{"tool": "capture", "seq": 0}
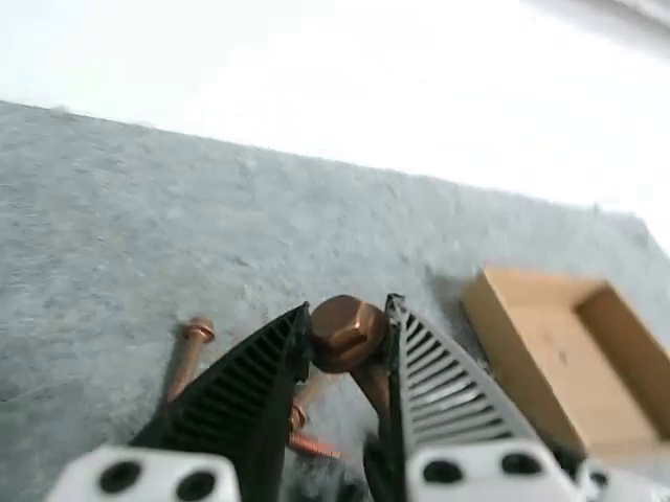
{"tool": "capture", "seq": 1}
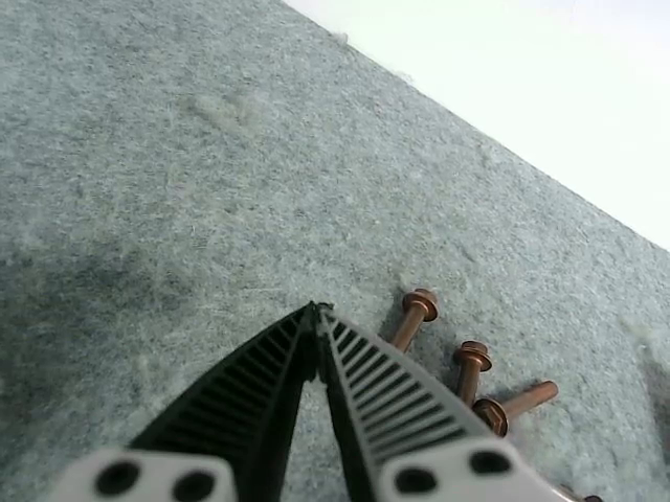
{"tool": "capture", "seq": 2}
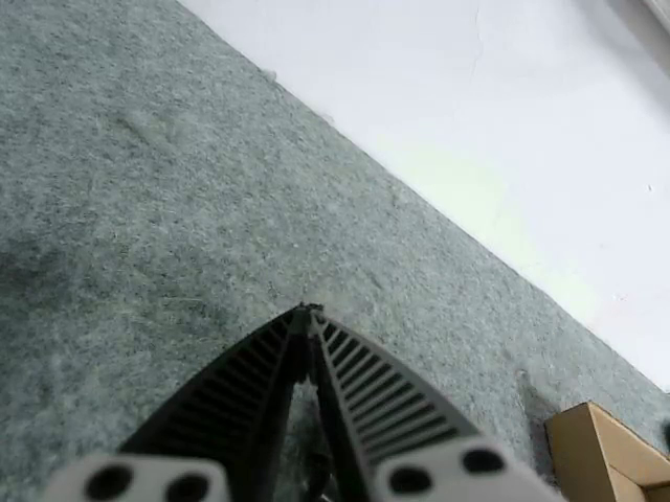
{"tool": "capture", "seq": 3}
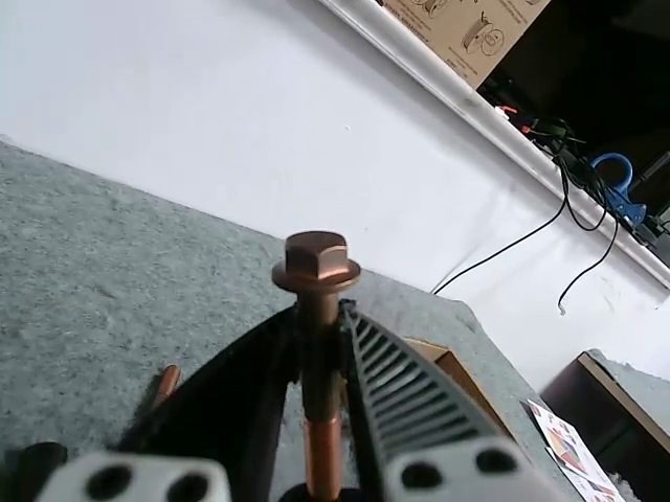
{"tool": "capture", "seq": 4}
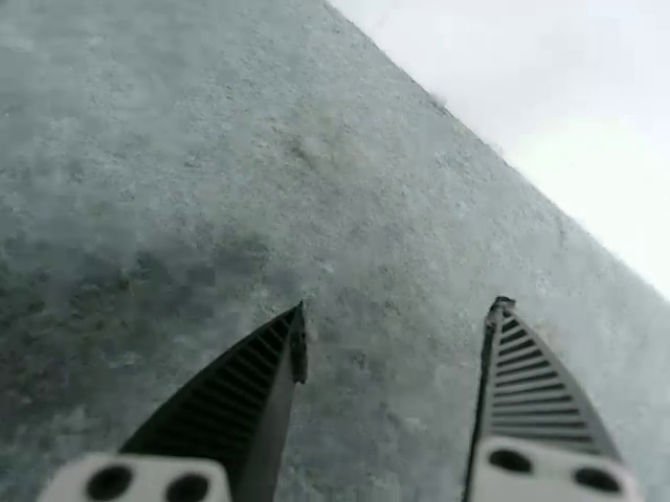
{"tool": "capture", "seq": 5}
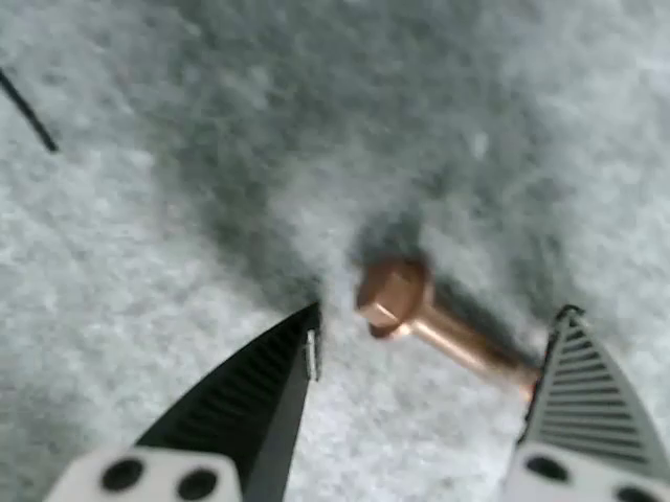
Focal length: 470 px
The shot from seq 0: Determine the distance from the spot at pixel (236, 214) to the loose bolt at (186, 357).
About 0.156 meters.

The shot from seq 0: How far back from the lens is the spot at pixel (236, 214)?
About 0.401 meters.

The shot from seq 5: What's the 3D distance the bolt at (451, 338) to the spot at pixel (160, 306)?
About 0.075 meters.

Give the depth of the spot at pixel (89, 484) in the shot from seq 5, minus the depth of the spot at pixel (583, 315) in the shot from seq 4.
-0.286 meters.

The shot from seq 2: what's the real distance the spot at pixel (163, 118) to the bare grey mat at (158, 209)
About 0.076 meters.

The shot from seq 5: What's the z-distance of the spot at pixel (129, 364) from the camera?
About 0.130 meters.

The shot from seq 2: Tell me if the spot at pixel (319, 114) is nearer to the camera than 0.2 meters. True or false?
False.

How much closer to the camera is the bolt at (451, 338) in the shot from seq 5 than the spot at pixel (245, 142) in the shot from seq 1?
0.162 meters.

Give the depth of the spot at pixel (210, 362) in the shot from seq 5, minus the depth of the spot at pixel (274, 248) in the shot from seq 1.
-0.115 meters.

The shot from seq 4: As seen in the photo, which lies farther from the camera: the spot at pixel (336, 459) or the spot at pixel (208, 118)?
The spot at pixel (208, 118).

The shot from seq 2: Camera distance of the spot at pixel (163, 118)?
About 0.291 meters.

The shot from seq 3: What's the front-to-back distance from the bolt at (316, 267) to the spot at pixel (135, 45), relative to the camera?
About 0.298 meters.

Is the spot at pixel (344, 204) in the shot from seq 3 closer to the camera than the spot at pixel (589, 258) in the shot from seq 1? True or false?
False.

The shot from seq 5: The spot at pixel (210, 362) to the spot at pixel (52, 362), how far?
About 0.043 meters.

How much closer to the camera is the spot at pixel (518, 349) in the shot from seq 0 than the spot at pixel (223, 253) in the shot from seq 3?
0.089 meters.

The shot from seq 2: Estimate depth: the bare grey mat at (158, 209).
About 0.246 meters.

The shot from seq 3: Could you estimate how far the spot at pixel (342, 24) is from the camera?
About 0.485 meters.

